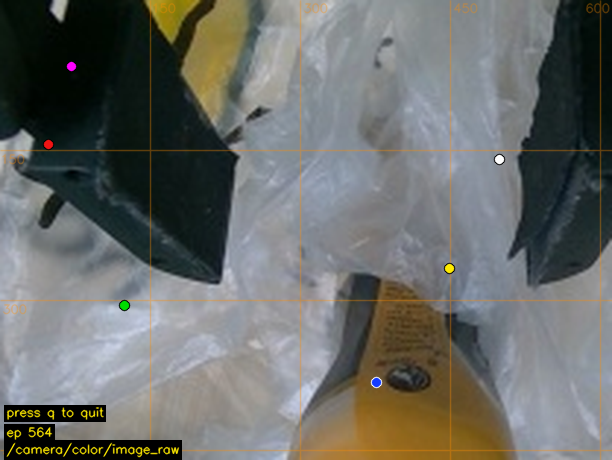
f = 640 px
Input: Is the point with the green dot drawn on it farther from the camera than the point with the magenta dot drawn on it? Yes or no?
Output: yes
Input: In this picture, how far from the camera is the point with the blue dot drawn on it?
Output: roughly 15.4 centimetres
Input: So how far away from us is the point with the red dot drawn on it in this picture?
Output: roughly 7.9 centimetres
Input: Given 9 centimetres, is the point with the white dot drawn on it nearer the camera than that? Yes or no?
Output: no
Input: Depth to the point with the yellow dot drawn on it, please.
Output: roughly 18.0 centimetres
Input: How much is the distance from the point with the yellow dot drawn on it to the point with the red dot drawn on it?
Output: roughly 12.4 centimetres
